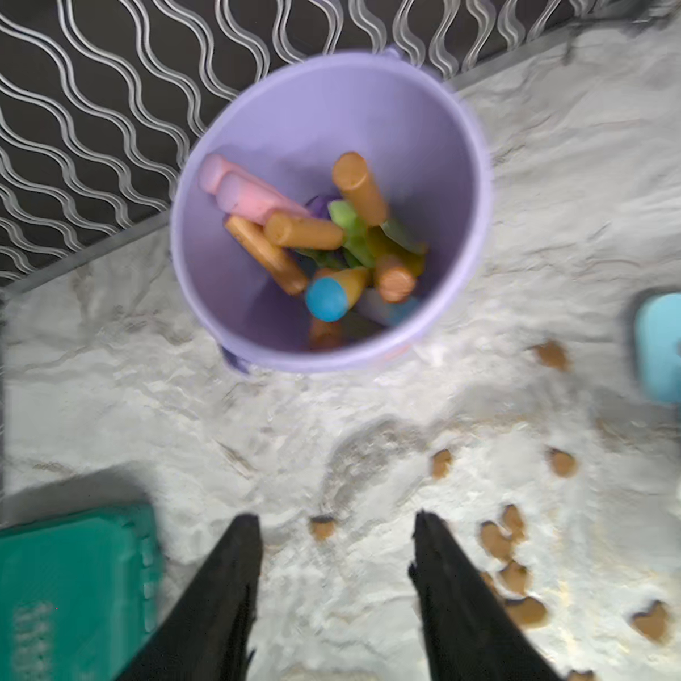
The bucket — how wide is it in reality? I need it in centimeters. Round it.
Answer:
20 cm
